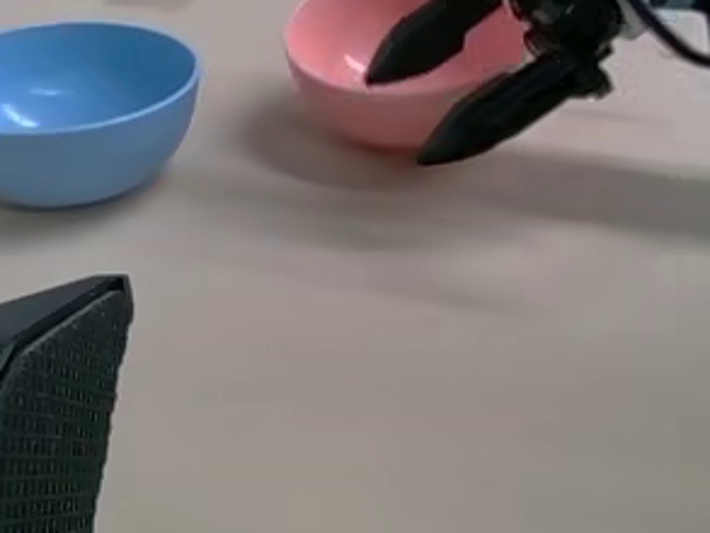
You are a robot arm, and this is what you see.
- depth reading for the point at (32, 110) (cm): 49
- the point at (519, 328) → the point at (61, 374) length (cm): 30
- the point at (61, 374) depth (cm): 8
